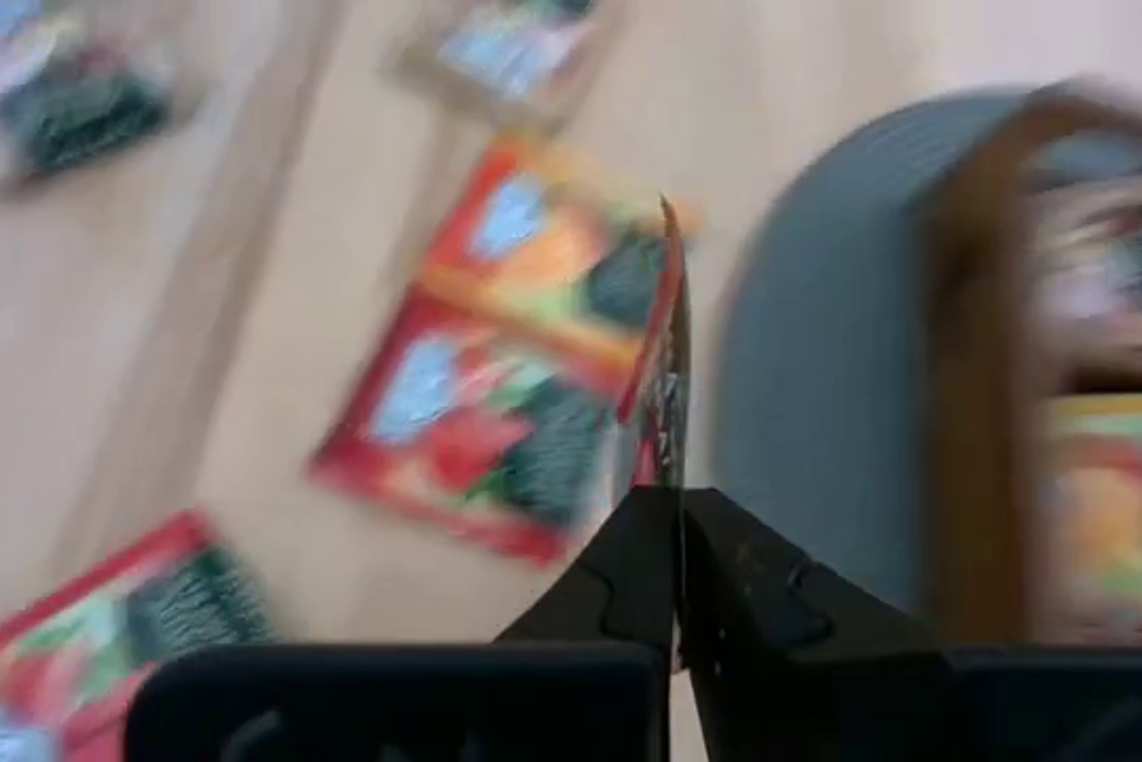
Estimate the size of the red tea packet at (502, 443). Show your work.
Physical size ≈ 7.4 cm
Opposite edges: (360, 382), (595, 483)
Apparent size = √((595 - 360)² + (483 - 382)²) = 256 px
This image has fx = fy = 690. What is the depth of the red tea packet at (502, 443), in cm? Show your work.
Distance = focal length · physical size / apparent size = 690 · 7.4 / 256 = 19.9 cm
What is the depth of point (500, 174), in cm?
23.4
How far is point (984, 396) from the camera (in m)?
0.204
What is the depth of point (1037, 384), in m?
0.192
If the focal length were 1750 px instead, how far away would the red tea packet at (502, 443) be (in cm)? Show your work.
Distance = focal length · physical size / apparent size = 1750 · 7.4 / 256 = 50.6 cm
